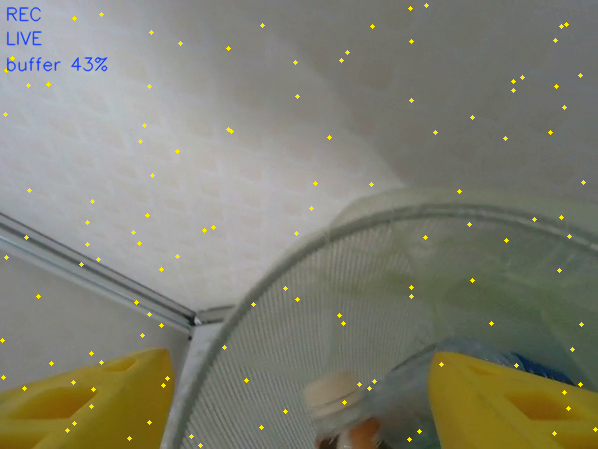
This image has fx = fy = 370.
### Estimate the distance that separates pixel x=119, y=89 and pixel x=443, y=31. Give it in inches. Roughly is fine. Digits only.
10

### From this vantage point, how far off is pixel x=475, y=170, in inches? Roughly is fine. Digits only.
13

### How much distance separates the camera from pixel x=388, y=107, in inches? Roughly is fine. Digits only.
12

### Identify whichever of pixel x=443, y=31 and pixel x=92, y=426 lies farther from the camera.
pixel x=443, y=31

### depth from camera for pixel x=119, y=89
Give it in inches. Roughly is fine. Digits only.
12

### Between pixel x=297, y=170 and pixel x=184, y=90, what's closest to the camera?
pixel x=184, y=90

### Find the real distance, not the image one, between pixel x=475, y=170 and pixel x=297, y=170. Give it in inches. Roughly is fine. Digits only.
7

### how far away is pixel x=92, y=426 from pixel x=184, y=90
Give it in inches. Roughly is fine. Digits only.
12

